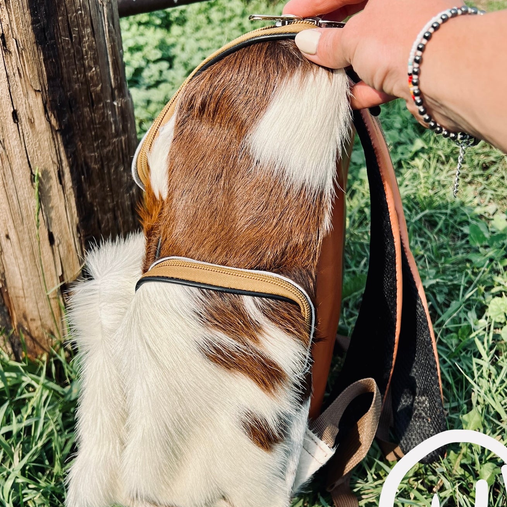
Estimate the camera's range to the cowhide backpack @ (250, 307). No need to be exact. about 21 inches
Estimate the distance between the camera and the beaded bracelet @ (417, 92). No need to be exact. about 19 inches
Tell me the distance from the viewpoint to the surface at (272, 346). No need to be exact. about 21 inches
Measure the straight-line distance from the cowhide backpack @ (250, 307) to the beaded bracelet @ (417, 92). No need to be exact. about 7 inches
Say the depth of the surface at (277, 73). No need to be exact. about 21 inches
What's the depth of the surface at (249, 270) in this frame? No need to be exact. about 21 inches
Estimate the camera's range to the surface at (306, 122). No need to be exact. about 21 inches
